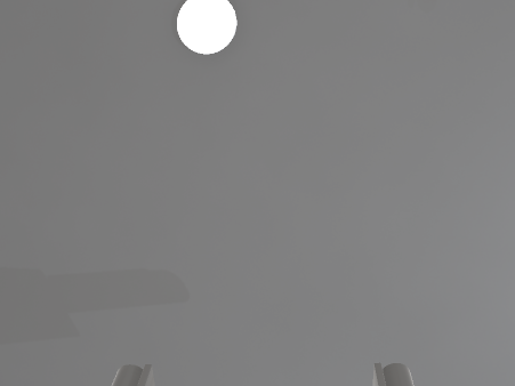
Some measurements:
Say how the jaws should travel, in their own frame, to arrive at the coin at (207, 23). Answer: 2.7 centimeters left, 9.0 centimeters up and 10.7 centimeters forward to get there.
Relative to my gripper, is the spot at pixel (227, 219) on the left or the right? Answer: Hmm, left.
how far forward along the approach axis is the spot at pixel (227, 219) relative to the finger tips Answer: Looks like 7.4 centimeters.
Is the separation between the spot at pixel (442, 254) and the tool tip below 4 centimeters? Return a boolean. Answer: False
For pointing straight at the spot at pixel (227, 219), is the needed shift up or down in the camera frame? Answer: Up, in its own frame.
